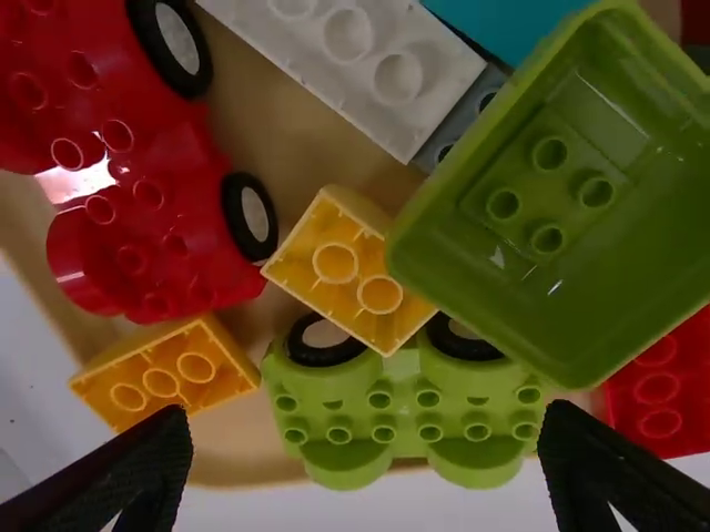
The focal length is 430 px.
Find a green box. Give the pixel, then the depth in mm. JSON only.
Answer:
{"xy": [533, 277], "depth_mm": 108}

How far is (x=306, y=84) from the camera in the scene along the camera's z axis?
11.4 centimetres

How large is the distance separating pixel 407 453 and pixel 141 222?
0.119 meters

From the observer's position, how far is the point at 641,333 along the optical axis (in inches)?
4.11

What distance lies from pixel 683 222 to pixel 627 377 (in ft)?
0.199

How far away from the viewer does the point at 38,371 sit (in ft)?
0.620

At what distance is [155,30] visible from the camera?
10.2 centimetres

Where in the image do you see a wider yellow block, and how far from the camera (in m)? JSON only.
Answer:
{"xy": [170, 375], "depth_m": 0.147}

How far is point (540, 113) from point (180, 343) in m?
0.125

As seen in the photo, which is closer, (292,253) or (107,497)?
(107,497)

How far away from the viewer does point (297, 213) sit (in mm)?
141

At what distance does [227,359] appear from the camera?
5.73 inches

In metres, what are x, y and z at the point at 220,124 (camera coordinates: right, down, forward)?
(-0.044, -0.044, 0.130)

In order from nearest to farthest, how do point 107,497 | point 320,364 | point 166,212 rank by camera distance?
1. point 107,497
2. point 166,212
3. point 320,364

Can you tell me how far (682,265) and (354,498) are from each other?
17.8cm

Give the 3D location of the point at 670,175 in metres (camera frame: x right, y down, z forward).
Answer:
(0.068, -0.021, 0.095)

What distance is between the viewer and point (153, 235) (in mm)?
124

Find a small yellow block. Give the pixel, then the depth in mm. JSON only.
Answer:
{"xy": [335, 266], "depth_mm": 125}

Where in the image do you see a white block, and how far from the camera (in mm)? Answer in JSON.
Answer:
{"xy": [345, 55], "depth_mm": 111}

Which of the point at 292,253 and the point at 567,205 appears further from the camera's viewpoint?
the point at 292,253

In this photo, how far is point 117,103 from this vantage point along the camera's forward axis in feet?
0.346
